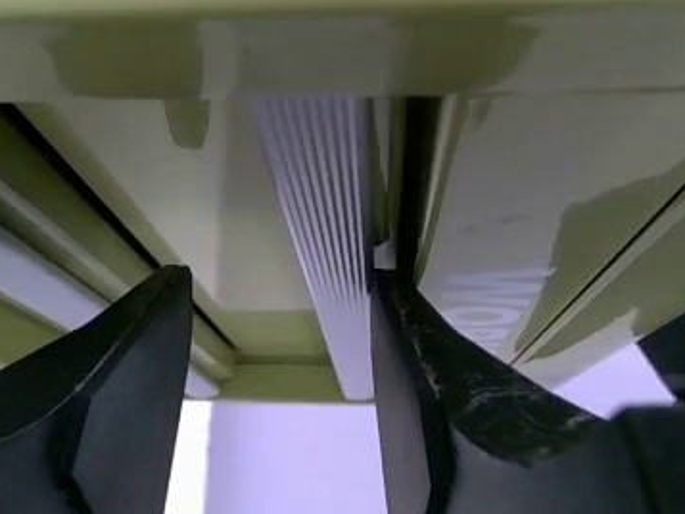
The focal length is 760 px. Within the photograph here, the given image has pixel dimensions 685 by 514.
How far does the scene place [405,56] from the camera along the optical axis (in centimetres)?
6.5

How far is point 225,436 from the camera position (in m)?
0.68

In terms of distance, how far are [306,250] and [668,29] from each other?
80 millimetres

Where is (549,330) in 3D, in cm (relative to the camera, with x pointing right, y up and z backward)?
(4.6, -1.6, -17.1)

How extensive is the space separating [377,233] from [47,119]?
0.180ft

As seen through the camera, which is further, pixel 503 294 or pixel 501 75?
pixel 503 294

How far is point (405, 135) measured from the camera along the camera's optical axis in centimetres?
10.1

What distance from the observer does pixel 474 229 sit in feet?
0.37

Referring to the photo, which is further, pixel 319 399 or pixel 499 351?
pixel 319 399

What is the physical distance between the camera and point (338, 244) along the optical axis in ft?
0.42

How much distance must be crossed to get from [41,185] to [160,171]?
0.02 m

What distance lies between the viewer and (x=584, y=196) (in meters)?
0.10

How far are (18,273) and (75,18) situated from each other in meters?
0.10

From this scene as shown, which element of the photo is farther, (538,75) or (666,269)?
(666,269)

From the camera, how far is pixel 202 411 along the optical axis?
1.995ft

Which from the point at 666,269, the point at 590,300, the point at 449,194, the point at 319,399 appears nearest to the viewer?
the point at 449,194

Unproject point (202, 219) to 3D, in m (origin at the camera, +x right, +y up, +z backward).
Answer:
(-0.027, 0.007, -0.146)

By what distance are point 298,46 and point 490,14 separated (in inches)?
0.64

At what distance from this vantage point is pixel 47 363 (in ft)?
0.31

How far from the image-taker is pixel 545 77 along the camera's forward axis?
6.8 centimetres

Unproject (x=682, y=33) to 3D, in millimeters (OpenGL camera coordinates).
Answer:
(27, 18, -61)

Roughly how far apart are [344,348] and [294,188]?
0.10m

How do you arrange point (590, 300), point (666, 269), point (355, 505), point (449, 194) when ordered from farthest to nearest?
point (355, 505)
point (590, 300)
point (666, 269)
point (449, 194)
